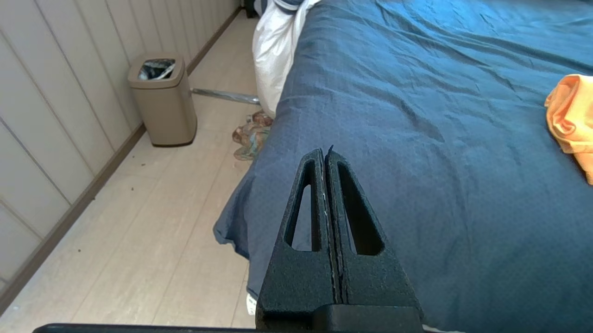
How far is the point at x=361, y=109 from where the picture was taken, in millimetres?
approximately 437 millimetres
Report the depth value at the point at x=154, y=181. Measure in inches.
approximately 41.6 inches
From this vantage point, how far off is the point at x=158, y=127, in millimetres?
approximately 1108 millimetres
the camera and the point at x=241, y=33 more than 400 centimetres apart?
no
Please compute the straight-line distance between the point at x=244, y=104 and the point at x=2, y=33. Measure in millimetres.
approximately 823 millimetres
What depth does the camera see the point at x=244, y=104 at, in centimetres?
approximately 138.2 centimetres
